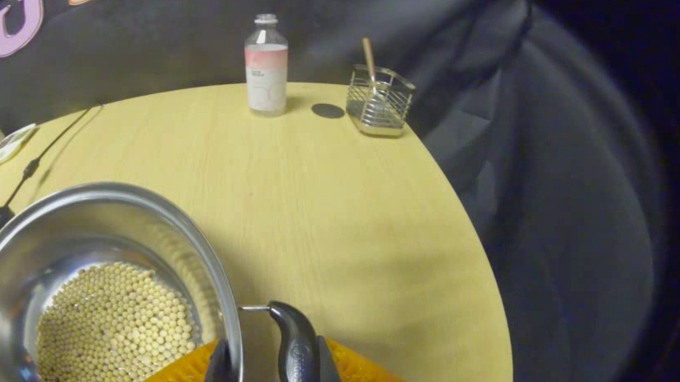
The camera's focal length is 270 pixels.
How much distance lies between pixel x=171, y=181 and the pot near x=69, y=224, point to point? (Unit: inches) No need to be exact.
About 6 inches

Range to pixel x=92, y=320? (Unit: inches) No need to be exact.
About 5 inches

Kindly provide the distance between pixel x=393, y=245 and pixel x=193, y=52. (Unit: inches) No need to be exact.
About 21 inches

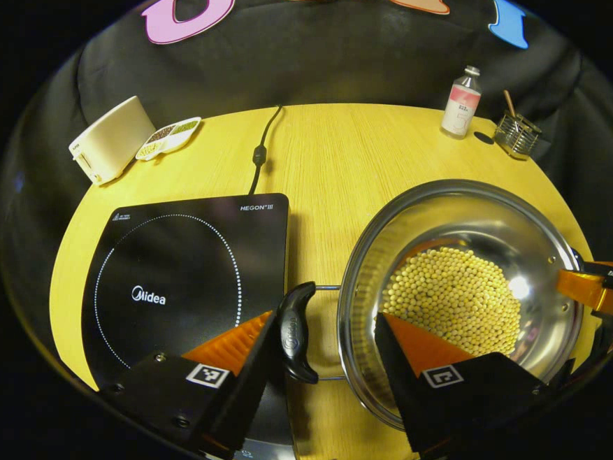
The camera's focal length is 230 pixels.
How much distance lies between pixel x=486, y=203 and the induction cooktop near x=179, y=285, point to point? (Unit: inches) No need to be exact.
About 11 inches

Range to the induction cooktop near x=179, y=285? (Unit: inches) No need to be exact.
About 7 inches

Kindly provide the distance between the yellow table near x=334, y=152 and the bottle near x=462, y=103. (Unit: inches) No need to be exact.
About 11 inches

